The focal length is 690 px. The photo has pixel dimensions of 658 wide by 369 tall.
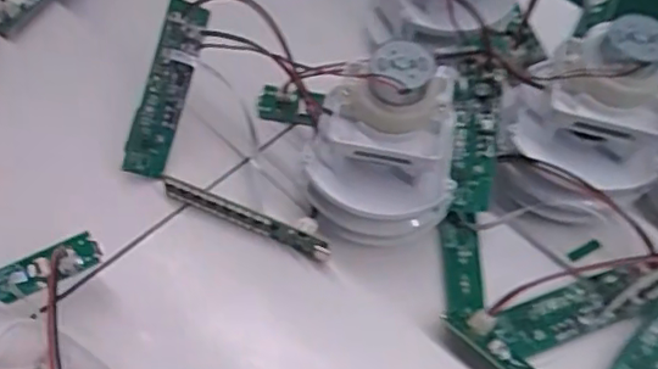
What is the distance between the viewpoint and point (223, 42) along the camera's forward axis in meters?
0.31

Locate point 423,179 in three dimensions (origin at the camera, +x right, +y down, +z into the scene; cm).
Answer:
(3.8, -0.2, 29.2)

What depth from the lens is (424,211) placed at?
0.967 ft

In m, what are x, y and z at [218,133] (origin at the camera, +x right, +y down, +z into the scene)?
(-0.056, -0.026, 0.345)

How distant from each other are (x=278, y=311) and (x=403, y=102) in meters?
0.11

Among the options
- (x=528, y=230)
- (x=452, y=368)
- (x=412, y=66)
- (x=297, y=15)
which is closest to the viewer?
(x=412, y=66)

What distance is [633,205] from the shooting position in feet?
1.10

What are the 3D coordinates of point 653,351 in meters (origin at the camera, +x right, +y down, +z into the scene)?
(0.132, 0.069, 0.297)

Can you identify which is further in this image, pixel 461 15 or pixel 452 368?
pixel 461 15

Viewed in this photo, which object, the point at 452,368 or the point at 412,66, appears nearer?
the point at 412,66

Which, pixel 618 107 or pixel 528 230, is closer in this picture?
pixel 618 107

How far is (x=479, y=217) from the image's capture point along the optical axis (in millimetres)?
312

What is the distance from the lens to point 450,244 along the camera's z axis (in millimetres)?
316

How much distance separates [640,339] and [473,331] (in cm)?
7.0

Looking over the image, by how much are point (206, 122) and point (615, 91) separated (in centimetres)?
18.1

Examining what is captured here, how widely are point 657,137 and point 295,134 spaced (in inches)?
6.16

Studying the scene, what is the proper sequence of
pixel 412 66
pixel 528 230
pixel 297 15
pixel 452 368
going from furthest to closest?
pixel 297 15, pixel 528 230, pixel 452 368, pixel 412 66

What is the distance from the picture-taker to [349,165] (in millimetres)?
293

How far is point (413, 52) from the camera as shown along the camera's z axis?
0.870ft

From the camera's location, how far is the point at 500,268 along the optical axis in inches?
12.94

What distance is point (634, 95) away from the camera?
288mm

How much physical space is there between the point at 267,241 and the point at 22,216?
0.533 ft
